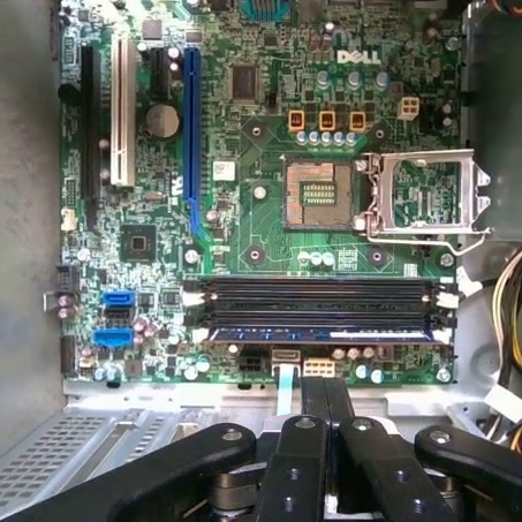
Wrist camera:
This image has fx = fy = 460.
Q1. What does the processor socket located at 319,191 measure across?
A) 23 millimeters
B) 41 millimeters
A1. B)

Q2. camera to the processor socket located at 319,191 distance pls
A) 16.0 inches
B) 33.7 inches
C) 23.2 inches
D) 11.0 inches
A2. D)

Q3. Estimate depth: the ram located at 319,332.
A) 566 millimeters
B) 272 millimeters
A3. B)

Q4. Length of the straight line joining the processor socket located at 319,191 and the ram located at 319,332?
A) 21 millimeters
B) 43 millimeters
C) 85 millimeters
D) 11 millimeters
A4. C)

